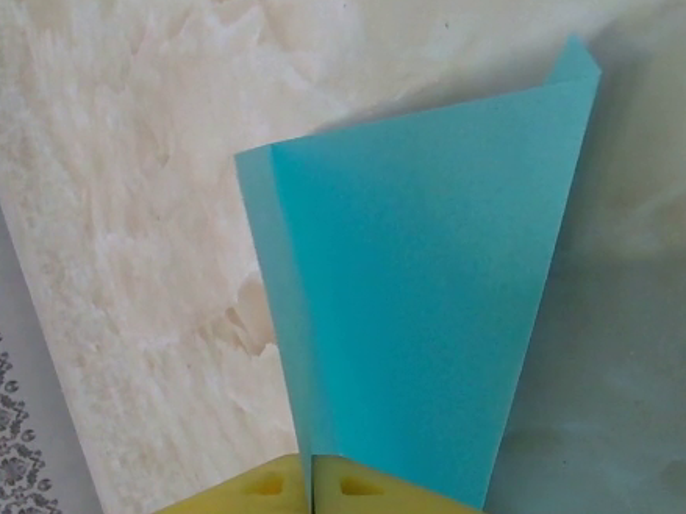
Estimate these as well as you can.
What is the lateral distance, with direction, from the gripper tips to the paper @ [422, 297]? Reply in plain English. Estimate: 2.5 cm right.
How far forward must the end effector still travel before its fingertips draw level with the paper @ [422, 297]? Reply in plain English. 4.8 cm along the approach axis.
